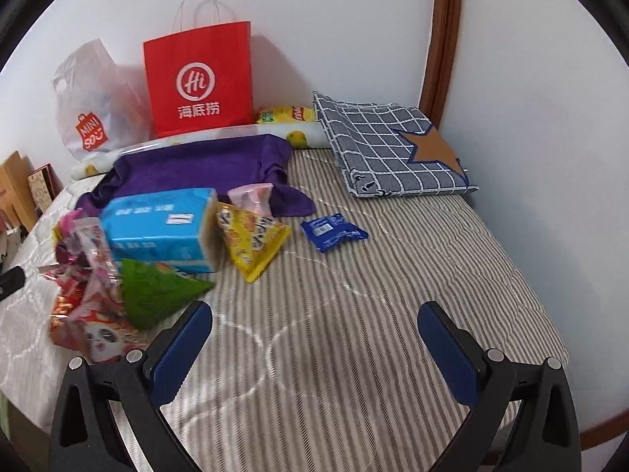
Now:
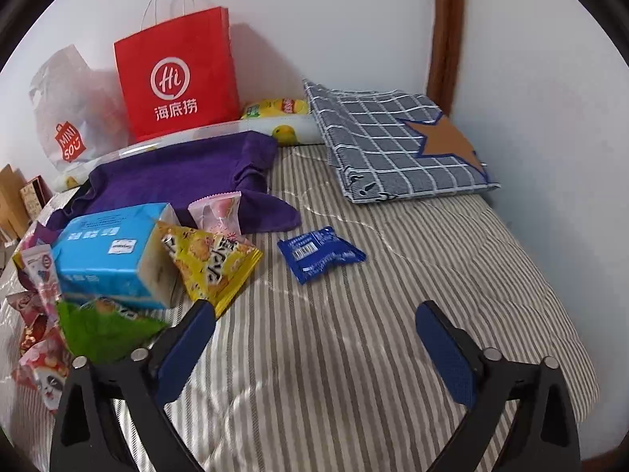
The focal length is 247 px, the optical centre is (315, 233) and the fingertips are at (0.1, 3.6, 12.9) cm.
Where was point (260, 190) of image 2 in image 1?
[285, 184]
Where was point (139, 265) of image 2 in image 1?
[199, 232]
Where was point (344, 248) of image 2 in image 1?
[352, 228]
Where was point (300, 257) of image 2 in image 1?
[320, 233]
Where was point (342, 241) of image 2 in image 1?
[350, 224]
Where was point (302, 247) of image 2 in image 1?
[320, 226]
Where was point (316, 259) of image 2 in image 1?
[332, 235]
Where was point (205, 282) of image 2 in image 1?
[251, 248]
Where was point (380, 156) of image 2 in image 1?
[378, 161]
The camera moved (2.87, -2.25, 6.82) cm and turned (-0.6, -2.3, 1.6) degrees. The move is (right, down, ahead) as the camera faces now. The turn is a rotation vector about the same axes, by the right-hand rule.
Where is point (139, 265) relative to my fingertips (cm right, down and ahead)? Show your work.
Match in image 1: (199, 232)
Lens distortion: too large to triangulate
Depth ≈ 14.1 cm
Right of the camera ≈ -12.5 cm
Down from the camera ≈ 2.3 cm
From the fingertips = (right, down, depth) - fingertips = (-12.5, 2.3, 14.1) - (0.1, 3.6, 12.9) = (-12.6, -1.3, 1.2) cm
Between the fingers? no
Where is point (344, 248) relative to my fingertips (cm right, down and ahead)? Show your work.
Match in image 1: (352, 228)
Lens distortion: small
Corrected for the turn = (352, 228) rotated by (0.6, 2.3, -1.6) degrees = (362, 224)
Shift in y = 224 - 248 = -24 px
Pixels from centre = 224 - 233 = -9 px
Depth = (focal length * move down - pixels from centre * move ahead) / shift = (247 * (-2.25) - (-9) * 6.82) / (-24) = (-555.75 - (-61.38)) / (-24) = -494.37 / (-24) = 20.6 cm
Right of the camera = (x - centre x) * depth / focal length = (344 - 315) * 20.6 / 247 = 2.4 cm
Down from the camera = (y - centre y) * depth / focal length = (248 - 233) * 20.6 / 247 = 1.3 cm
From the fingertips = (right, down, depth) - fingertips = (2.4, 1.3, 20.6) - (0.1, 3.6, 12.9) = (2.3, -2.3, 7.7) cm
Between the fingers? no
